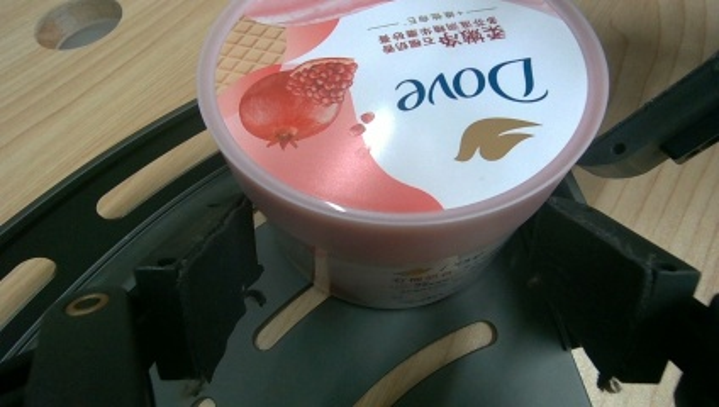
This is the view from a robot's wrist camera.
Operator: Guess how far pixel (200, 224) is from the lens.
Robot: Roughly 7.8 centimeters from the viewpoint.
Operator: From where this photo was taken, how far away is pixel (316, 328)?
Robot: 12.7 centimeters.
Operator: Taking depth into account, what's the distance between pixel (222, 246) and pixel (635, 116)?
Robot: approx 10.7 centimeters
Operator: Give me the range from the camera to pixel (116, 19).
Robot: Close to 22.1 centimeters.
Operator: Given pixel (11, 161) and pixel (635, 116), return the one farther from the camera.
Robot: Probably pixel (11, 161).
